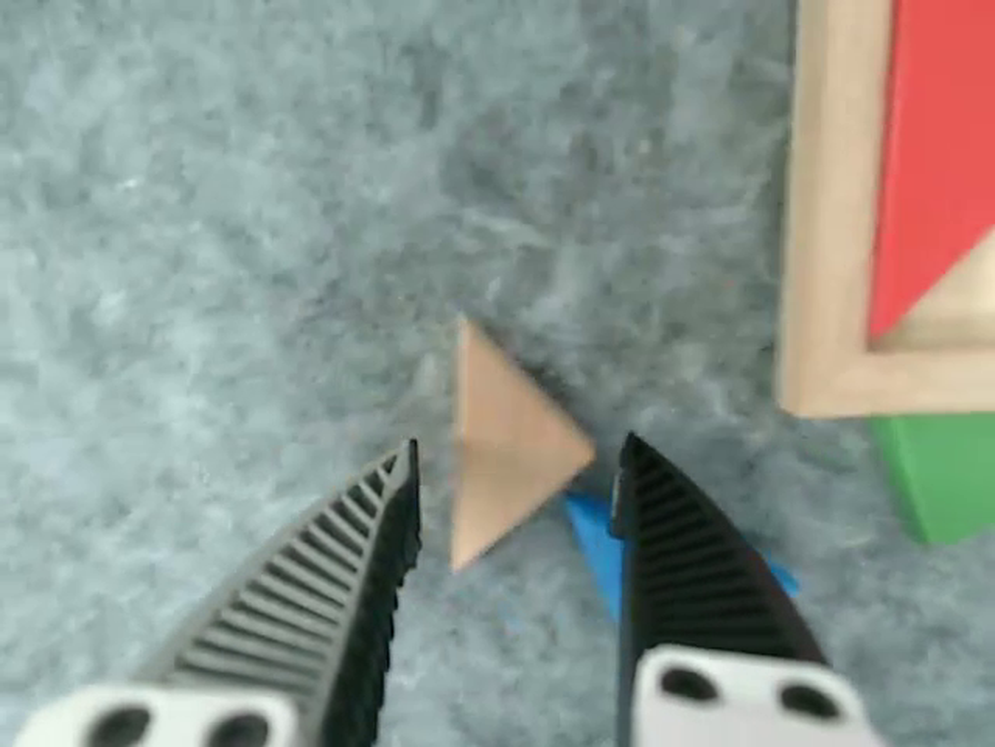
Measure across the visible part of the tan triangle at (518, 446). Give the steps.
Physical size ≈ 2.5 cm
Edges: (456, 444), (594, 449)
Size in the image = √((594 - 456)² + (449 - 444)²) = 138 px
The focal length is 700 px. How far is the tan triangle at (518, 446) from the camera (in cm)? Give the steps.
Depth = focal length · physical size / size in the image = 700 · 2.5 / 138 = 12.7 cm
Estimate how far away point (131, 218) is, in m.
0.122
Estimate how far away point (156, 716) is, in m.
0.069
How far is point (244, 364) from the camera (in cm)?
12.8
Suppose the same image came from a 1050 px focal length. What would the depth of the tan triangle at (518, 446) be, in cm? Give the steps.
Depth = focal length · physical size / size in the image = 1050 · 2.5 / 138 = 19.0 cm
